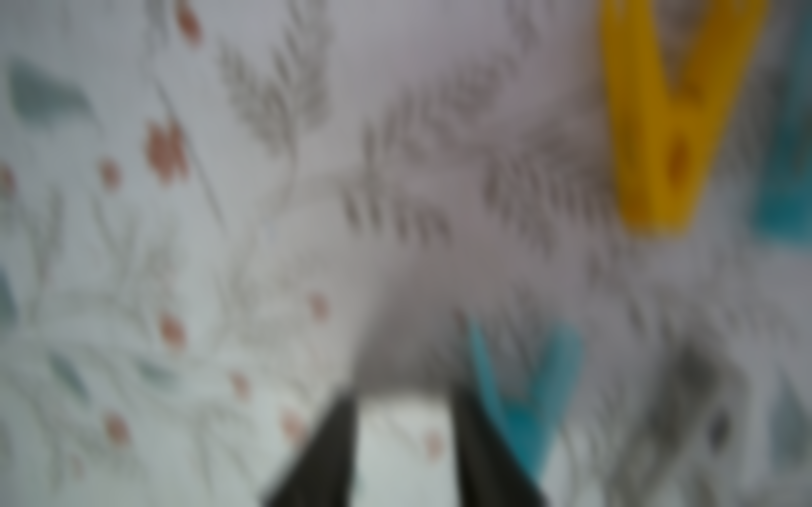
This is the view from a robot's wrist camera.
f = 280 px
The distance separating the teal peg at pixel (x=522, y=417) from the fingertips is 4 cm.
